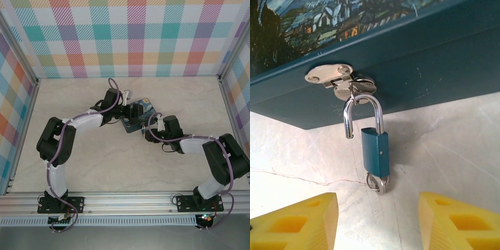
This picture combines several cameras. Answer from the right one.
(1) Is the hasp at (331, 74) on the left or right of the gripper as seen in the photo?
Solution: Left.
(2) Is the starry-night tin at (429, 47) on the left or right of the gripper as seen in the photo?
Solution: Right.
(3) how much further forward from the gripper tips to the blue padlock at (375, 151)
No need to be exact.
Solution: 3 centimeters.
(4) the move, not forward, that aims the claw at the blue padlock at (375, 151)? No need to be exact.
Solution: 0 centimeters to the left, 1 centimeter up.
(5) Quick one: depth of the starry-night tin at (429, 47)? No need to be exact.
Solution: 7 centimeters.
